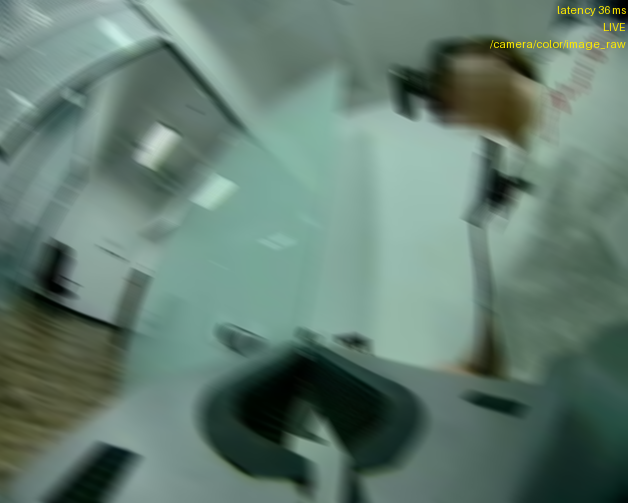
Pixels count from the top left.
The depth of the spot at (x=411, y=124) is 0.833 metres.
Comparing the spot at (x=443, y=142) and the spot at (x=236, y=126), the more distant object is the spot at (x=236, y=126).
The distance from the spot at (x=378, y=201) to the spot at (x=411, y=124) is 0.621 metres.
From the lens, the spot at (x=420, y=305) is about 0.457 metres away.
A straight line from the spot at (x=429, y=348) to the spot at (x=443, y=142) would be 0.900 metres long.
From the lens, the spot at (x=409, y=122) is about 0.853 metres away.
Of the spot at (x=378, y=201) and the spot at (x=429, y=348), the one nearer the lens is the spot at (x=429, y=348).
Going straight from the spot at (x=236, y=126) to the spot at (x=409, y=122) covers 1.171 metres.
